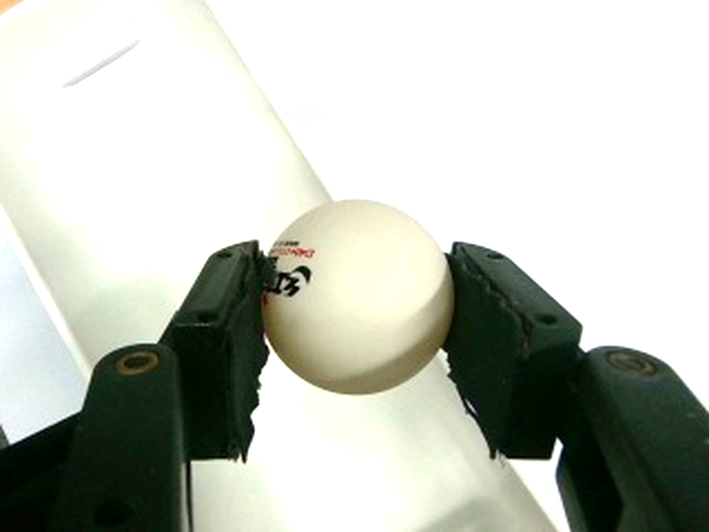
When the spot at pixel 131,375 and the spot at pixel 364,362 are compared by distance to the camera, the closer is the spot at pixel 131,375.
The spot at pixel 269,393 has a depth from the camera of 226 mm.
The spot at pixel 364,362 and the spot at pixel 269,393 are 151 mm apart.
